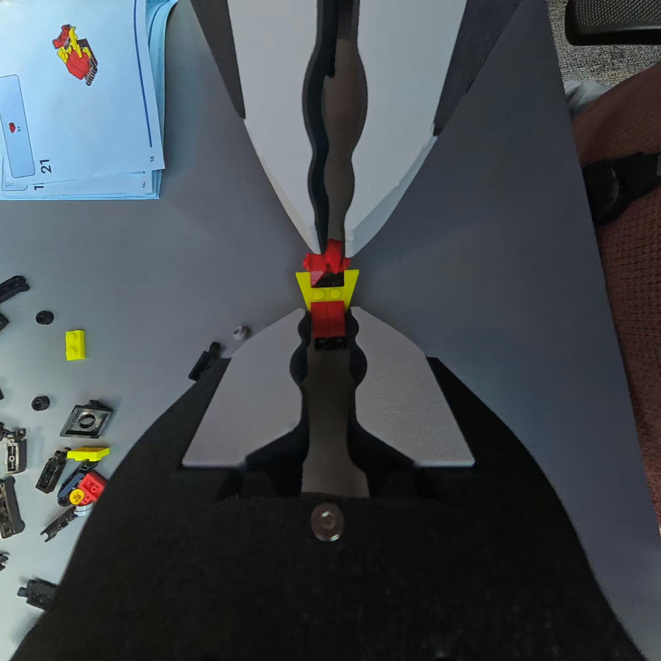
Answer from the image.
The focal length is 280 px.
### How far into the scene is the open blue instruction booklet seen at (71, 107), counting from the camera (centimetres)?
16 cm.

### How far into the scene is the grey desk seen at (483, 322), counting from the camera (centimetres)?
15 cm.

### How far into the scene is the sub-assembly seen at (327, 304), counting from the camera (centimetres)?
13 cm.

